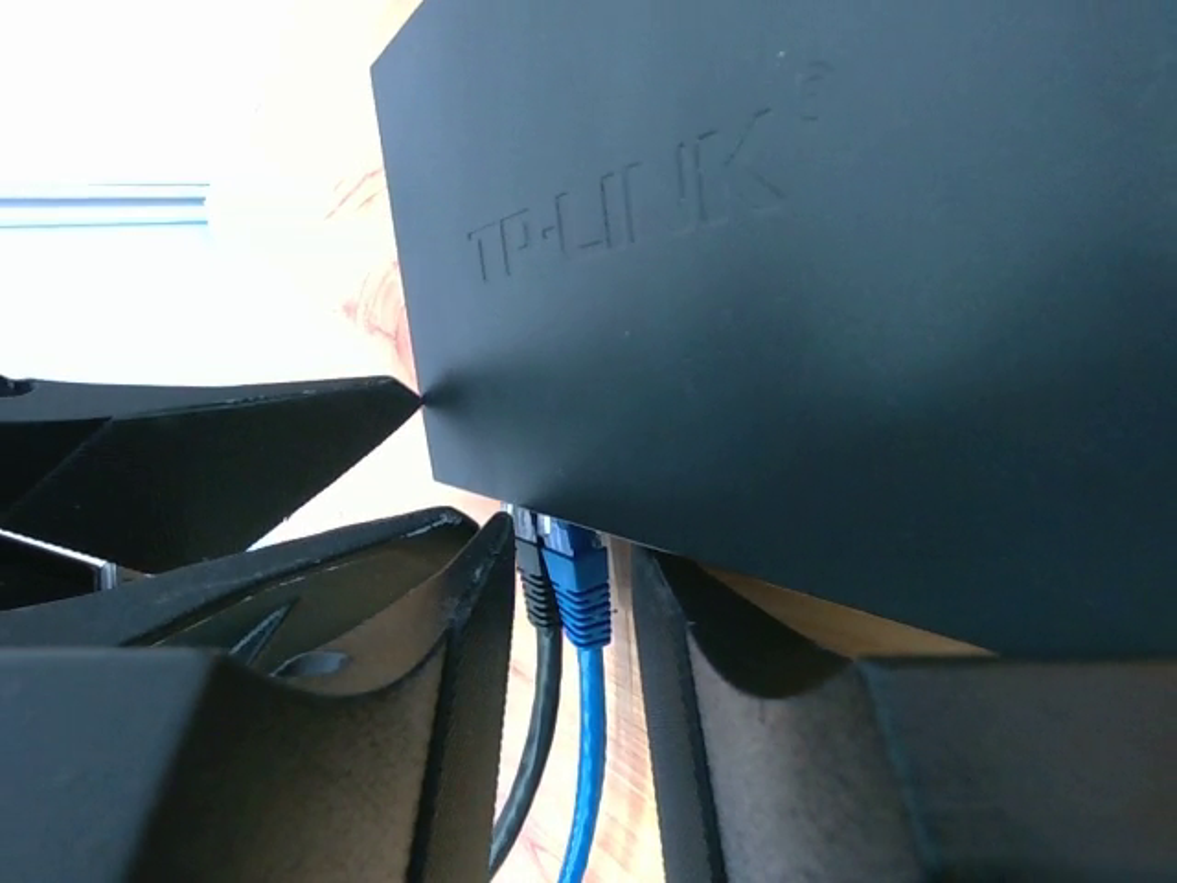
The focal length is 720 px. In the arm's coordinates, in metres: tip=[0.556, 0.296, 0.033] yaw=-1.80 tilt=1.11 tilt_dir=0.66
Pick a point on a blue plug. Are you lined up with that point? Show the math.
Blue plug: pixel (580, 591)
Spot straight below the gripper: (575, 535)
Gap right in the image ≈ 0.003 m
Gap up in the image ≈ -0.010 m
Image right, in the arm's axes = (cos(yaw), sin(yaw)) = (cos(-1.80), sin(-1.80)) = (-0.227, -0.974)
Image up, in the arm's axes = (-sin(yaw), cos(yaw)) = (0.974, -0.227)
Move = gap right × image right + gap up × image up = 0.003 × (-0.227, -0.974) + (-0.010) × (0.974, -0.227) = (-0.010, -0.001) m
Goal = tip + move = (0.556, 0.296) + (-0.010, -0.001) = (0.546, 0.295) m
Length of the move = √((-0.010)² + (-0.001)²) = 0.010 m
Lined up (within 0.02 m)? 0.010 < 0.02, so yes
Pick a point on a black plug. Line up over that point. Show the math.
Black plug: pixel (532, 580)
Spot straight below the gripper: (575, 535)
Gap right in the image ≈ -0.011 m
Gap up in the image ≈ -0.014 m
Image right, in the arm's axes = (cos(yaw), sin(yaw)) = (cos(-1.80), sin(-1.80)) = (-0.227, -0.974)
Image up, in the arm's axes = (-sin(yaw), cos(yaw)) = (0.974, -0.227)
Move = gap right × image right + gap up × image up = -0.011 × (-0.227, -0.974) + (-0.014) × (0.974, -0.227) = (-0.011, 0.014) m
Goal = tip + move = (0.556, 0.296) + (-0.011, 0.014) = (0.545, 0.310) m
Length of the move = √((-0.011)² + 0.014²) = 0.018 m
Lined up before moving (within 0.02 m)? 0.018 < 0.02, so yes
